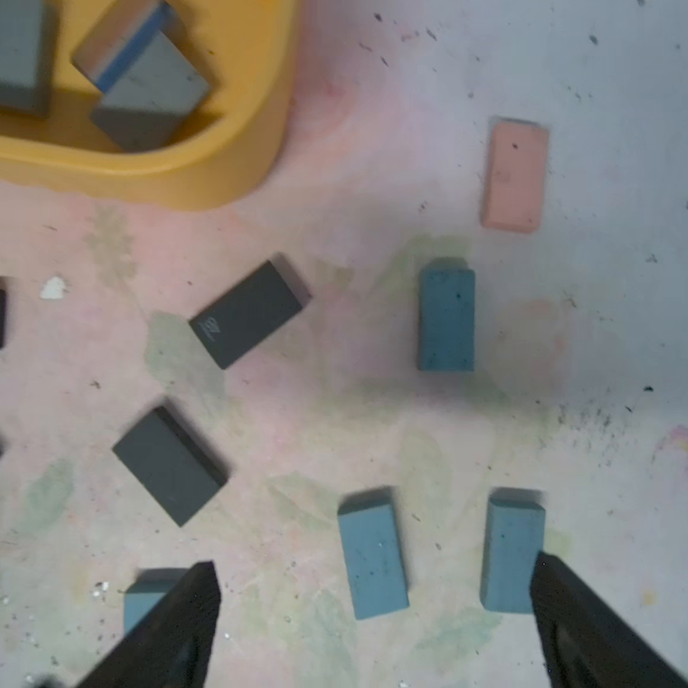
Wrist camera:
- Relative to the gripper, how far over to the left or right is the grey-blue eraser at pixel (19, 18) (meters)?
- left: 0.147 meters
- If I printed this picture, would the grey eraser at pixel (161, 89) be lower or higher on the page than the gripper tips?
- higher
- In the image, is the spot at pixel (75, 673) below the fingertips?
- yes
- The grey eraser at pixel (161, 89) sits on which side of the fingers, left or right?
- left
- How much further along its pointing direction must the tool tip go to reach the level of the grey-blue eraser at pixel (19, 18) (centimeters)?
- 14.4 centimeters
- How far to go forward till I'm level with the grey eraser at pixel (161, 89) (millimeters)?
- 134 millimeters
